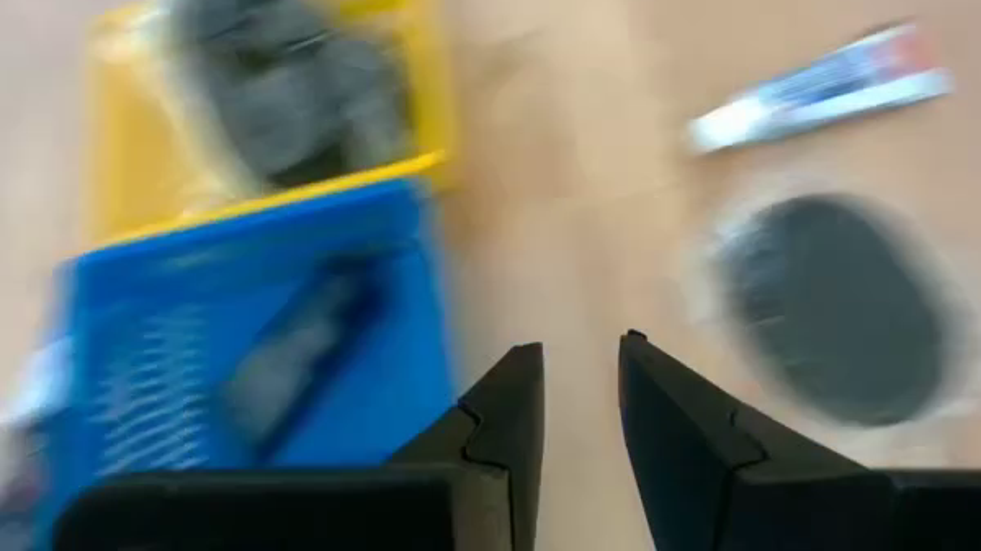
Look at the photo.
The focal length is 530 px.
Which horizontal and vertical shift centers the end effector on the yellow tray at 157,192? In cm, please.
17.8 cm to the left and 0.4 cm up.
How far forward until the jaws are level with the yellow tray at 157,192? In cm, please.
13.7 cm.
